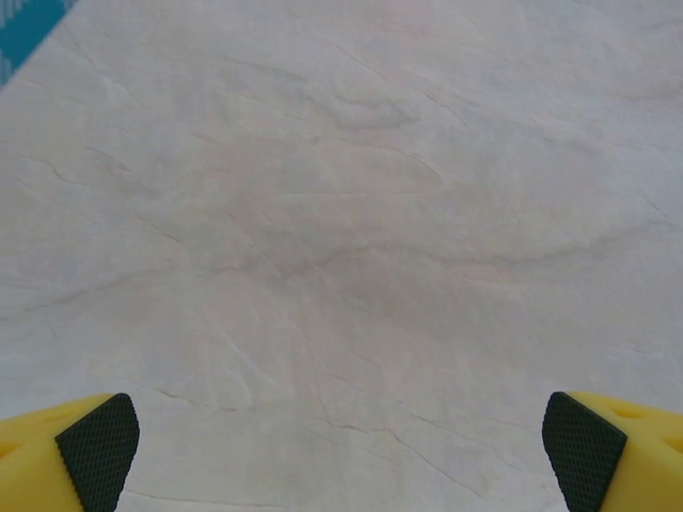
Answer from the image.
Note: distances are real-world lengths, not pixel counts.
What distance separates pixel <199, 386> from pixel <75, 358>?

The distance from pixel <199, 386> to pixel <75, 358> is 0.081 m.

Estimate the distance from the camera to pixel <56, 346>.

The distance from the camera to pixel <56, 346> is 0.261 m.

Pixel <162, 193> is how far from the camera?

The distance between the camera and pixel <162, 193> comes out to 0.305 m.

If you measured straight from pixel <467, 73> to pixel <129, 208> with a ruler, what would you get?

The straight-line distance between pixel <467, 73> and pixel <129, 208> is 0.294 m.

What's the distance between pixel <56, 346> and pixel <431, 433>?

The actual distance between pixel <56, 346> and pixel <431, 433> is close to 0.238 m.

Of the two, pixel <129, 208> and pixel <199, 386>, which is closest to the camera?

In this photo, of pixel <129, 208> and pixel <199, 386>, the one closer to the camera is pixel <199, 386>.

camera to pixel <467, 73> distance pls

Pixel <467, 73> appears at a camera distance of 0.356 m.

